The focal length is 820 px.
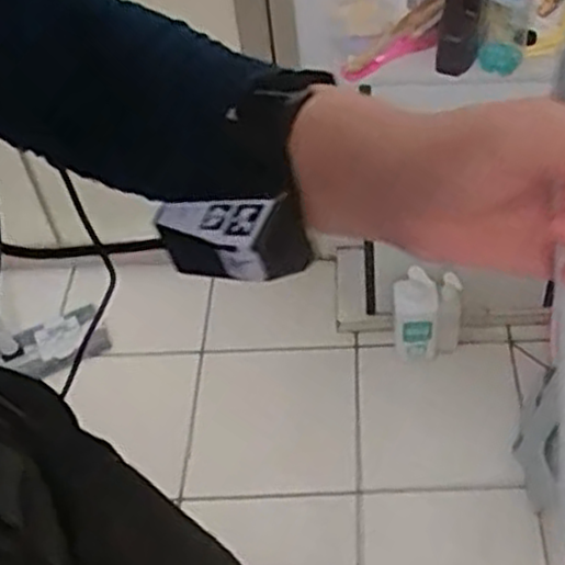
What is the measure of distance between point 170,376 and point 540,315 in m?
0.773

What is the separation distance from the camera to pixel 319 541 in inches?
61.35

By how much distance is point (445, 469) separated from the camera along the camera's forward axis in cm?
153.7

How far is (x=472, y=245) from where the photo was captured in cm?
29.8

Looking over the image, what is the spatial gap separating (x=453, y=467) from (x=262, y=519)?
37.6 centimetres

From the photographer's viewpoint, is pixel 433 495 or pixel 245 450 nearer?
pixel 433 495

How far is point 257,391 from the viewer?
5.788 ft

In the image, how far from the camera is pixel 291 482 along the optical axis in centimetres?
162.8

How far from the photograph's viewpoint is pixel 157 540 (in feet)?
2.333

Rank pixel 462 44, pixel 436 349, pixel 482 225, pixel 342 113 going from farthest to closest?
pixel 436 349, pixel 462 44, pixel 342 113, pixel 482 225

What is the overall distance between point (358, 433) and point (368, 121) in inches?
55.38

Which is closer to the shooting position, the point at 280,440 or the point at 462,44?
the point at 462,44

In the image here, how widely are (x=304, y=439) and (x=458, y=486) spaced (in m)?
0.329

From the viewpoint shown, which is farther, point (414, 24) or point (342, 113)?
point (414, 24)

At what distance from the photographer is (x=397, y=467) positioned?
1.588 m

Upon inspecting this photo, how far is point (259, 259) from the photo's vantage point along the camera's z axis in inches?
12.34

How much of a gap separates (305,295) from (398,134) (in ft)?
5.250

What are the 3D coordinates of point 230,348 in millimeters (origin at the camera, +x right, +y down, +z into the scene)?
(-110, 142, 1833)

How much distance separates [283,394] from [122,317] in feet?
1.246

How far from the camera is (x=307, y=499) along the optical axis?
5.233 ft

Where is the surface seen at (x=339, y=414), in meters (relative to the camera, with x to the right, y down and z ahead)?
(0.118, 0.267, 1.692)

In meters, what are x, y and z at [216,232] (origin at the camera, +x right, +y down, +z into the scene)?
(-0.025, -0.020, 0.327)

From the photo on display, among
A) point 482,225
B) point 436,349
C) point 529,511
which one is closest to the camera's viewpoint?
point 482,225
